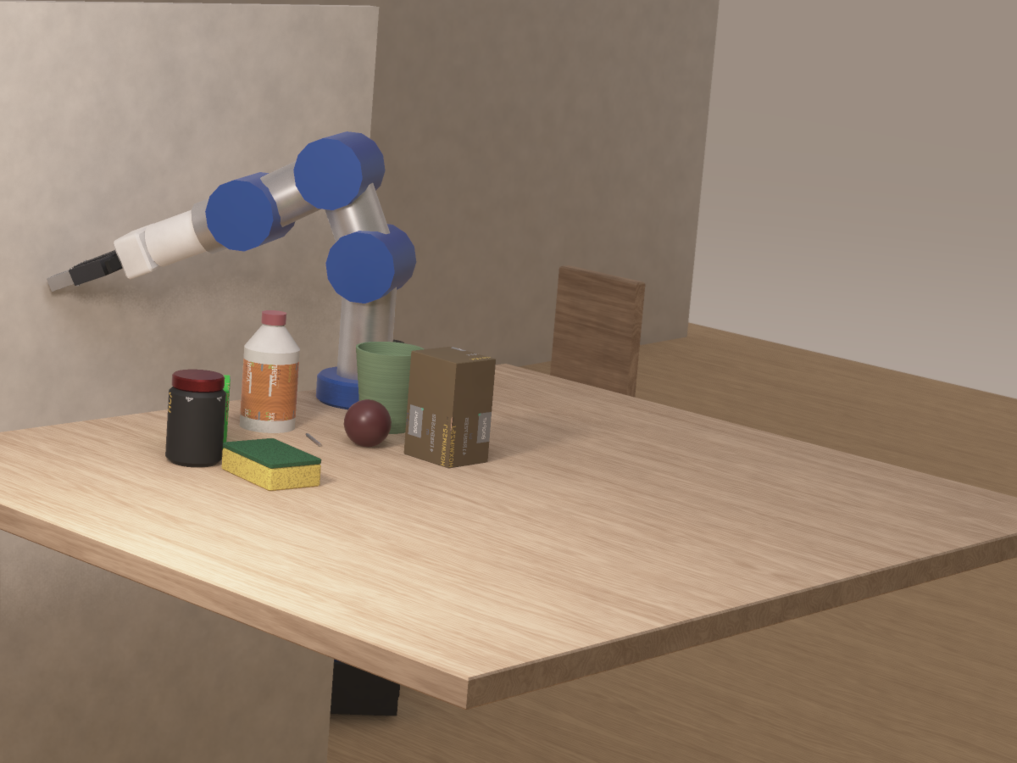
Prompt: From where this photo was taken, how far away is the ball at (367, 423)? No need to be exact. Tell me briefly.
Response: The camera is 3.0 meters from the ball at (367, 423).

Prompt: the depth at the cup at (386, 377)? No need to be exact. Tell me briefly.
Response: The camera is 3.1 meters from the cup at (386, 377).

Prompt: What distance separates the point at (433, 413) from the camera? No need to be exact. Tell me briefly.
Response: I'd say 3.0 meters.

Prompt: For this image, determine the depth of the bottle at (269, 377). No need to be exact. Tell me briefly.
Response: I'd estimate 3.1 meters.

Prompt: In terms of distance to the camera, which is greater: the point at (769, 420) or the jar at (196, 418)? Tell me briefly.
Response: It's the point at (769, 420).

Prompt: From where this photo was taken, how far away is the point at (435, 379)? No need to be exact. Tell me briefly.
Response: Approximately 3.0 meters.

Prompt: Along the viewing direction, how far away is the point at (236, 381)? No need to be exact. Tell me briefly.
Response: It's roughly 3.7 meters from the lens.

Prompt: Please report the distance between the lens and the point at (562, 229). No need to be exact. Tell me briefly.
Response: I'd estimate 7.5 meters.

